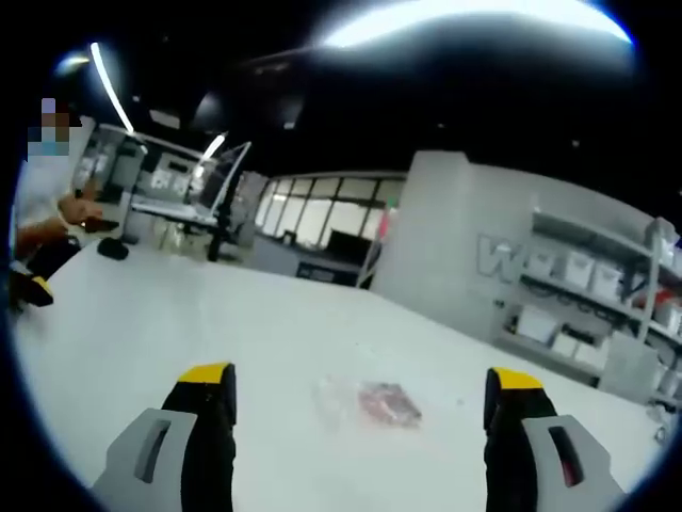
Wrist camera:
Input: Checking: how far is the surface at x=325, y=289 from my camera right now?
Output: Close to 864 millimetres.
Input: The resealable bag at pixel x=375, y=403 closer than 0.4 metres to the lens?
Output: yes
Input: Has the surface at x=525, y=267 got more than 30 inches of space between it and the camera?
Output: yes
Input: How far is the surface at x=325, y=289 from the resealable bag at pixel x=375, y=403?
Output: Around 629 millimetres.
